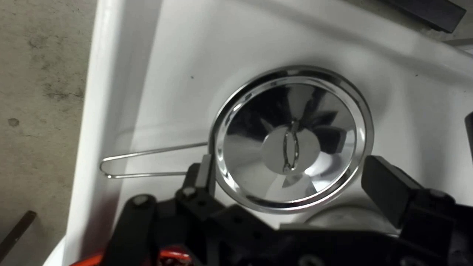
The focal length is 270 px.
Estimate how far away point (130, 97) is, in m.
0.173
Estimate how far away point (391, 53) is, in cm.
15.8
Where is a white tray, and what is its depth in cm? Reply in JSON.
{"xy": [179, 50], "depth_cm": 16.5}
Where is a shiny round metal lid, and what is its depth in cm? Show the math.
Pixel: (291, 137)
Opposite edges: (276, 69), (306, 207)
Apparent span = √((306 − 276)² + (207 − 69)²) = 141 px
True span ≈ 9.4 cm
Depth = focal length × true span / apparent span = 270 × 9.4 / 141 = 18.0 cm
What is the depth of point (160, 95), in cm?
17.6
